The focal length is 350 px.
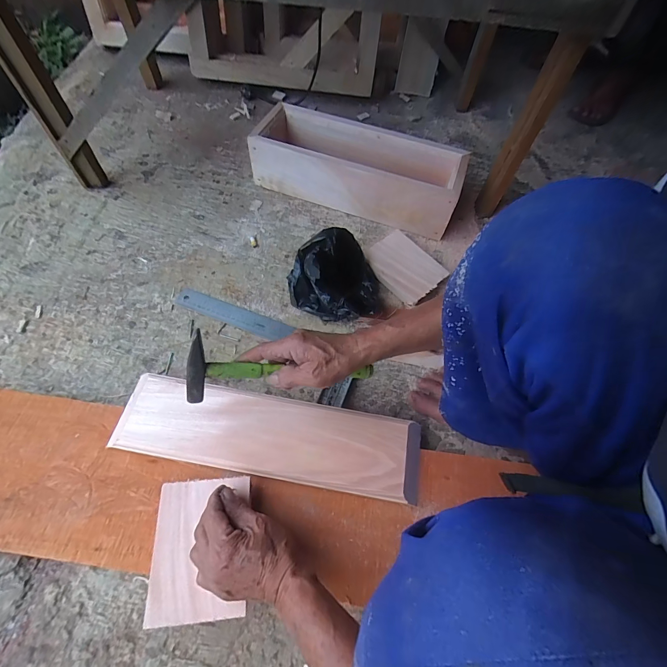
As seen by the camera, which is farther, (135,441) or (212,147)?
(212,147)

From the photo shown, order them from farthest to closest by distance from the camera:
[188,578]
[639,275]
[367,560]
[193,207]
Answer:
1. [193,207]
2. [367,560]
3. [188,578]
4. [639,275]

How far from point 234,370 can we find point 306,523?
22.3 centimetres

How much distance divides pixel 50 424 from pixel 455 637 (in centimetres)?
58.1

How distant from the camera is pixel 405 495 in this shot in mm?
464

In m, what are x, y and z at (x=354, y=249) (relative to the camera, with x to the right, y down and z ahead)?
(0.037, -0.152, 0.623)

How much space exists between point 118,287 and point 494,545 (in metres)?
0.704

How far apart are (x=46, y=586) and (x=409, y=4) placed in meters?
0.877

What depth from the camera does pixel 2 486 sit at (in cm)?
45.3

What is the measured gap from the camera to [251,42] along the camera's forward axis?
0.961 meters

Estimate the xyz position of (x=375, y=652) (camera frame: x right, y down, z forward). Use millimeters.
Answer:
(18, 135, 146)

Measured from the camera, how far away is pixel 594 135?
0.974m

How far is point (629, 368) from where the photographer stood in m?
0.214

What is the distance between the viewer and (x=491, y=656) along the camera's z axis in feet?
0.378

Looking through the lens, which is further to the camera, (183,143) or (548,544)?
(183,143)

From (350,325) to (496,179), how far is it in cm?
43.8

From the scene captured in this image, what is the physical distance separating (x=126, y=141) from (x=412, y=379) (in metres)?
0.861

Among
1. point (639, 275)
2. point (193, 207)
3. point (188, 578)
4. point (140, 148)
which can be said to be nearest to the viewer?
point (639, 275)

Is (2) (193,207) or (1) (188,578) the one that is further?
(2) (193,207)

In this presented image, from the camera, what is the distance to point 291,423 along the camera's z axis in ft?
1.600

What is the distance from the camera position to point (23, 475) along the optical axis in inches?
18.17

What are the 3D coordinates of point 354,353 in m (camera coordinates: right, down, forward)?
(0.025, 0.024, 0.411)

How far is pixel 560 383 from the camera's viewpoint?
0.232 metres
